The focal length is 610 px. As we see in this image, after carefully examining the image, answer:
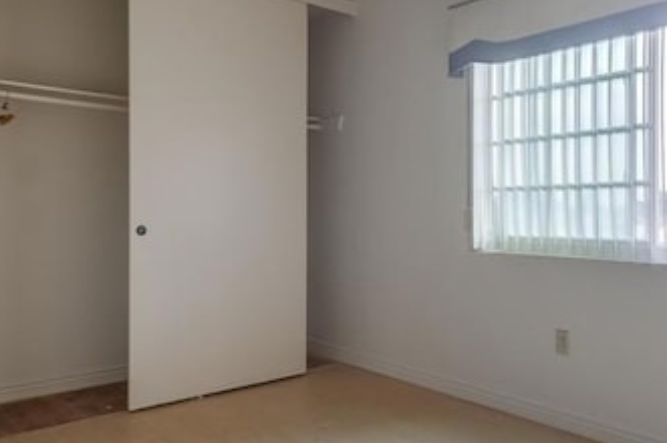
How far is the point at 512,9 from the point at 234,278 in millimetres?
2286

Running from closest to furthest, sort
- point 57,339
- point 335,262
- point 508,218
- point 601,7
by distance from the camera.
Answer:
1. point 601,7
2. point 508,218
3. point 57,339
4. point 335,262

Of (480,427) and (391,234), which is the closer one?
(480,427)

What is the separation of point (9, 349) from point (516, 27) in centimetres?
342

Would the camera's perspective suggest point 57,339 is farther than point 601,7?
Yes

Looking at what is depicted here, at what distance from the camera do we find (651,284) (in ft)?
8.76

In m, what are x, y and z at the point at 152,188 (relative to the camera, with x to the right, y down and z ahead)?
(-1.02, -0.20, 3.53)

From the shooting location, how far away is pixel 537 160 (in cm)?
311

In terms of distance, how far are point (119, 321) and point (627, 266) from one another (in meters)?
3.13

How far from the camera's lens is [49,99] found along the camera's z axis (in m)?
3.41

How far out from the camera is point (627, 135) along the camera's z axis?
2691 millimetres

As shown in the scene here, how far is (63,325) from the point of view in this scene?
3932mm

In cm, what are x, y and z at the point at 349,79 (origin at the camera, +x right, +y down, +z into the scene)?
(13, -104, 441)

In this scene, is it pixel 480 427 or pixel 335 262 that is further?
pixel 335 262

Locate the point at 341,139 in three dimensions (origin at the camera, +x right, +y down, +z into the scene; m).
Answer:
(0.07, -0.61, 4.50)

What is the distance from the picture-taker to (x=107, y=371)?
411cm

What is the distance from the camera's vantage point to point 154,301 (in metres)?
3.56

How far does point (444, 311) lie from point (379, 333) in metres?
0.65

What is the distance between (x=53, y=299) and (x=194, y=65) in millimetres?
1672

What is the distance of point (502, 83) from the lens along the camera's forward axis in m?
3.30

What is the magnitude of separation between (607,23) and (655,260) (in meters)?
1.11

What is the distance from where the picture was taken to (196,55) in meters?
3.66

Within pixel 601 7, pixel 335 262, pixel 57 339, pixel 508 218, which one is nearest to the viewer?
pixel 601 7
